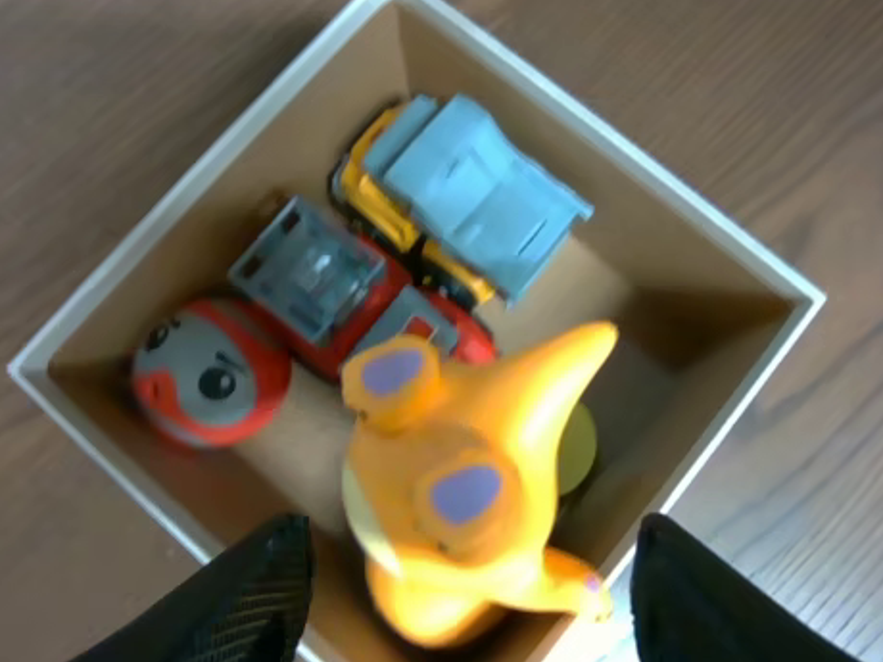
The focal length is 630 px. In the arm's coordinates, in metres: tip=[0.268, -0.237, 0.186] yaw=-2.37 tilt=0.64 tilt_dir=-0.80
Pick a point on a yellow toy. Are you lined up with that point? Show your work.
Yellow toy: pixel (450, 486)
Going straight down, the gripper lands at: (455, 507)
Gap right in the image ≈ -0.001 m
Gap up in the image ≈ 0.006 m
Image right, in the arm's axes = (cos(yaw), sin(yaw)) = (cos(-2.37), sin(-2.37)) = (-0.717, -0.697)
Image up, in the arm's axes = (-sin(yaw), cos(yaw)) = (0.697, -0.717)
Move = gap right × image right + gap up × image up = -0.001 × (-0.717, -0.697) + 0.006 × (0.697, -0.717) = (0.005, -0.004) m
Target = tip + move = (0.268, -0.237) + (0.005, -0.004) = (0.273, -0.241) m
Distance to move = √(0.005² + (-0.004)²) = 0.006 m
Lined up (within 0.02 m)? 0.006 < 0.02, so yes
